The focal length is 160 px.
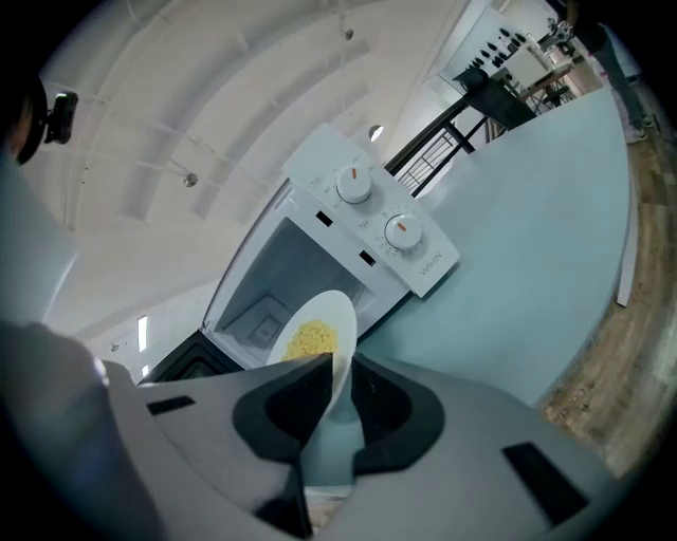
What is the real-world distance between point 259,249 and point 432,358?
264 mm

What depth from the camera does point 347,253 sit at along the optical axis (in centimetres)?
21.8

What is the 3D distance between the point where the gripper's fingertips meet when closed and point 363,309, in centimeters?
14.6

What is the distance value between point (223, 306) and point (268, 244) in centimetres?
14.9

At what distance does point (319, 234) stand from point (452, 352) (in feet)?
0.688

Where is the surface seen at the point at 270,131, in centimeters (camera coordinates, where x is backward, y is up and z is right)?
(-254.3, 298.6, -149.6)

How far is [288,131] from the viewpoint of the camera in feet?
9.472

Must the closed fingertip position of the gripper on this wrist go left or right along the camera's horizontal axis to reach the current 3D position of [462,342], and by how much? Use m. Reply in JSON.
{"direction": "right", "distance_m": 0.128}

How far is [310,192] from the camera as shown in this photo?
17.1 cm

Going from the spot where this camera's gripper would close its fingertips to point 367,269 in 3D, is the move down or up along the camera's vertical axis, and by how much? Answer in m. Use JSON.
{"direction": "up", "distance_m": 0.057}

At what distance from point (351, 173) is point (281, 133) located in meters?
4.271

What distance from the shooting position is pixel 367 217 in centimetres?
17.4

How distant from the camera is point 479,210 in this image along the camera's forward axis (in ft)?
0.809

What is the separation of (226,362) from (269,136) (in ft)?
13.589

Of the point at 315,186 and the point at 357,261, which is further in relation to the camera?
the point at 357,261

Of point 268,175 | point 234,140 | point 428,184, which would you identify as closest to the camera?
point 428,184

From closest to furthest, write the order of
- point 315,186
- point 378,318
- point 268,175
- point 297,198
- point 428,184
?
point 315,186 → point 297,198 → point 378,318 → point 428,184 → point 268,175

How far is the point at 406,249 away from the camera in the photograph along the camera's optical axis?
0.596ft

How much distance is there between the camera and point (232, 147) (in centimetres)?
216.8

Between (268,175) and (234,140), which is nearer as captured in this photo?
(234,140)

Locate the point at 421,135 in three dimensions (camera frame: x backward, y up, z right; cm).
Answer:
(-76.8, 87.8, 51.4)

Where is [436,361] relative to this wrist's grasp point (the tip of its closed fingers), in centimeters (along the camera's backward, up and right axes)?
(-3.2, -4.0, 10.6)

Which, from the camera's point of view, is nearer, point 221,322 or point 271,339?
point 221,322

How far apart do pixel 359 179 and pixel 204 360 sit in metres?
0.394

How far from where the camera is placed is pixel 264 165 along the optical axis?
319.6cm

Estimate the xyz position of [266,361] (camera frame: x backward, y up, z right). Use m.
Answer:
(-0.315, -0.203, -0.170)

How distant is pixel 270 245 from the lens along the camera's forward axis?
23.4cm
